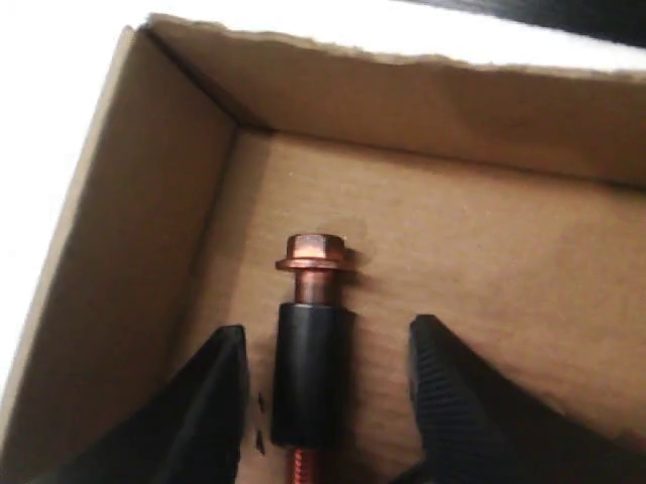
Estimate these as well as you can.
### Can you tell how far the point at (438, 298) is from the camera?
0.130 m

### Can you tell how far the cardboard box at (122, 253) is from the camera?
0.114 m

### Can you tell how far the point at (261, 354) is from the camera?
0.137 m

